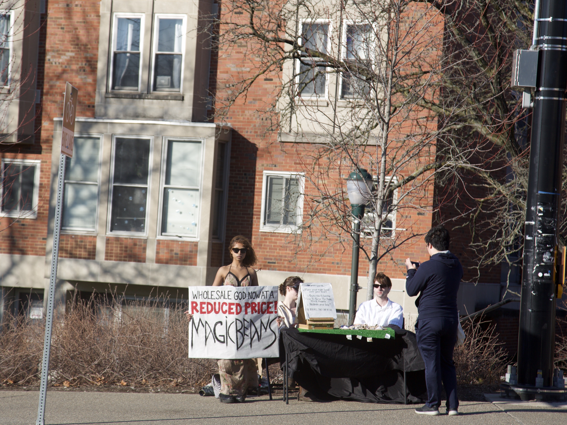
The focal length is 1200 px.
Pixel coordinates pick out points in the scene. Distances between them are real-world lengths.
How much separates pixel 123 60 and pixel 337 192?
895 cm

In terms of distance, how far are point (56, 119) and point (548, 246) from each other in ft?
55.7

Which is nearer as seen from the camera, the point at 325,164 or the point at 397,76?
the point at 397,76

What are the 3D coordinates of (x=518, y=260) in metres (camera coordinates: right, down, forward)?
(5.64, 1.14, 28.73)

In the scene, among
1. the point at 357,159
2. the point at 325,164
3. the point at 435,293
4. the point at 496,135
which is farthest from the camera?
the point at 325,164

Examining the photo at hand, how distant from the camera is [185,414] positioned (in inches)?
495

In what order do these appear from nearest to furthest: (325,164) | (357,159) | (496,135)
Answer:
(357,159) < (496,135) < (325,164)

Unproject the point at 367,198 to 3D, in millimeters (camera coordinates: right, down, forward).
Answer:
(1196, -201, 16953)

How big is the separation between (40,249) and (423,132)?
14.9m

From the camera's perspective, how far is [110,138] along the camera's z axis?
2822cm

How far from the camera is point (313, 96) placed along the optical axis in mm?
27687

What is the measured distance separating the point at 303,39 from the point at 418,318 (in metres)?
14.9

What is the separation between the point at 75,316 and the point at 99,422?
5713 millimetres

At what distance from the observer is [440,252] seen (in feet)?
40.6

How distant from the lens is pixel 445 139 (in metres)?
24.0

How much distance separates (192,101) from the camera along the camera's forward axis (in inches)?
1107

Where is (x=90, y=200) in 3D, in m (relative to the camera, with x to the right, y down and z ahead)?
(-4.60, -0.30, 28.61)

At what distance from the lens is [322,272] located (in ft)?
90.9

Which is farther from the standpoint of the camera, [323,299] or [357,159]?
[357,159]

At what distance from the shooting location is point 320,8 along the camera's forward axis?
26859mm

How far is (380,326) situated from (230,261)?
15265mm

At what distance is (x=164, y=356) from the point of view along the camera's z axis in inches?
643

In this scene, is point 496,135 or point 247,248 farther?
point 496,135
